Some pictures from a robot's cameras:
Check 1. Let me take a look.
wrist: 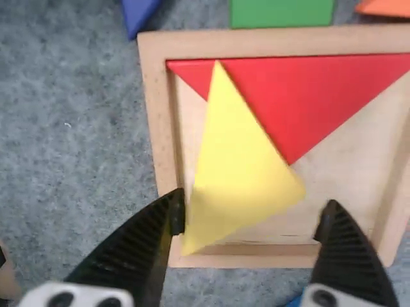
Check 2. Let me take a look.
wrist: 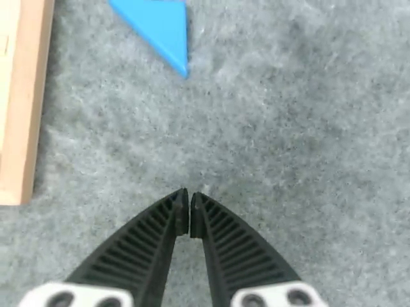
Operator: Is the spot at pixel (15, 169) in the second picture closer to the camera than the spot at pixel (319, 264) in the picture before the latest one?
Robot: no
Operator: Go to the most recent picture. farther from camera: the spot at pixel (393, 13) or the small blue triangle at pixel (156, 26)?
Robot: the spot at pixel (393, 13)
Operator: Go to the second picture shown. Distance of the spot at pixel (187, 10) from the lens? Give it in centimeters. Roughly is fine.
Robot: about 14 centimetres
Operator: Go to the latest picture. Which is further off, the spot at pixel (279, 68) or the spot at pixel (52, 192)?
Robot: the spot at pixel (279, 68)
